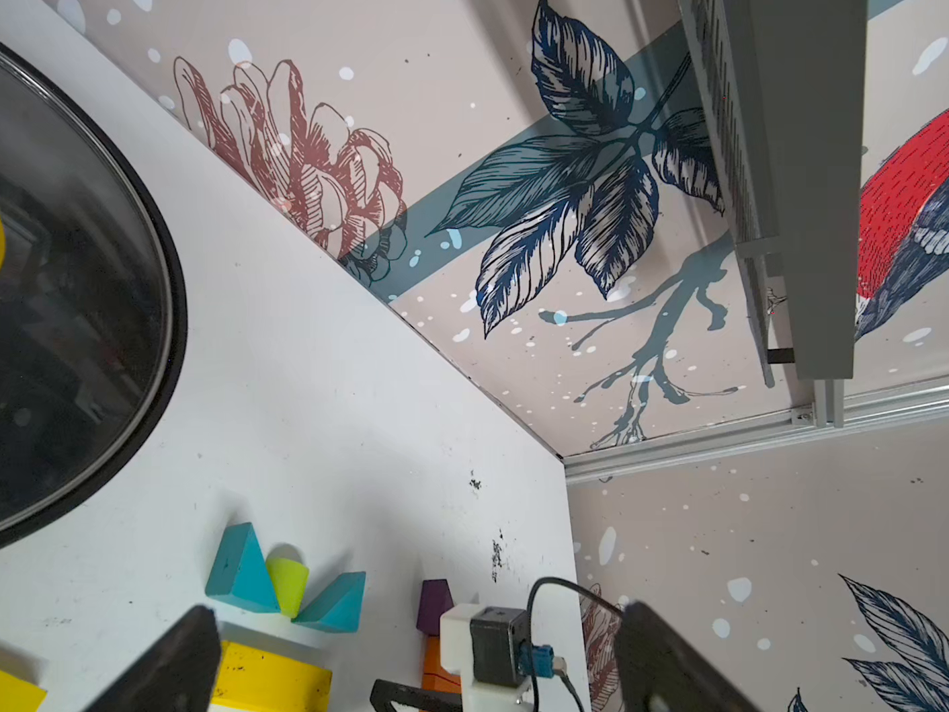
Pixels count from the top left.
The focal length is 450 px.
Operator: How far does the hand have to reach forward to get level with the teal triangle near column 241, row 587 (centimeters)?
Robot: Roughly 12.6cm.
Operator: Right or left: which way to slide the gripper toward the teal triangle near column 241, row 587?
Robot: Left.
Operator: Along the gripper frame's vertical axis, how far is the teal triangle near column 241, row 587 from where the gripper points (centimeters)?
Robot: Down 14.7cm.
